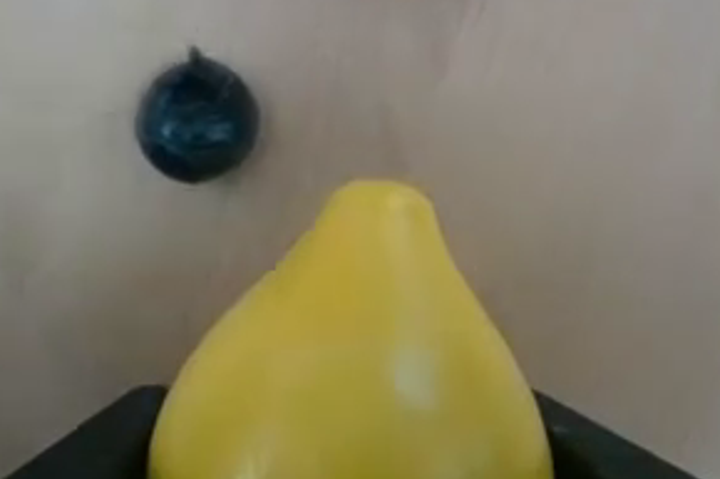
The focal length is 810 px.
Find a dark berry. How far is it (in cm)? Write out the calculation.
Pixel: (199, 112)
Edges: (148, 85), (246, 158)
Span in pixels = √((246 − 148)² + (158 − 85)²) = 122 px
Real span ≈ 1.5 cm
Distance from the camera = focal length × real span ÷ span in pixels = 810 × 1.5 ÷ 122 = 10.0 cm
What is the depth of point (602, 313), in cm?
10.6
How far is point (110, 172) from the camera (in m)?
0.107
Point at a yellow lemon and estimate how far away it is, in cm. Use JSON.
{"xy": [348, 457], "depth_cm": 7.6}
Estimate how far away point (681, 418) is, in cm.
10.8
